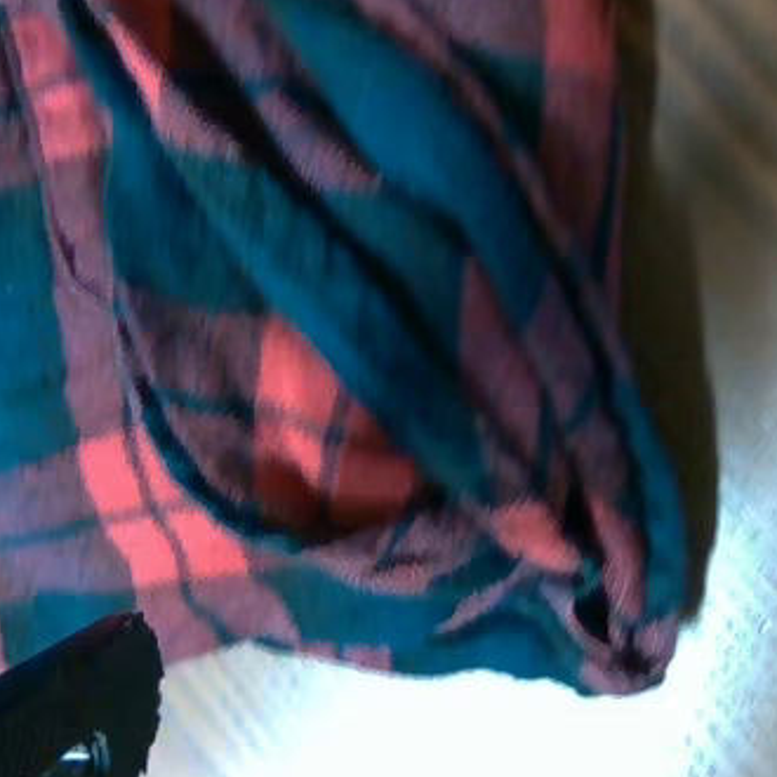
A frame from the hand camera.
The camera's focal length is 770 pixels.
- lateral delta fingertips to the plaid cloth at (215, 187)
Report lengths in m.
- Estimate: 0.039 metres to the left.
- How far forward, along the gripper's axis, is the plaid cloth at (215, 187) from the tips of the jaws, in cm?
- I'd say 4.0 centimetres.
